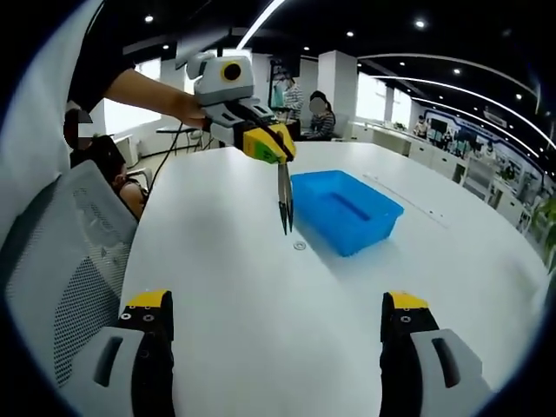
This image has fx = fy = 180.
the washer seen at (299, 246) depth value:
241 millimeters
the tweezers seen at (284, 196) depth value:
195 millimeters
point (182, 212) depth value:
301 millimeters
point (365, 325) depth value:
140 millimeters
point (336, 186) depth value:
360 millimeters
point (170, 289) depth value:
167 millimeters
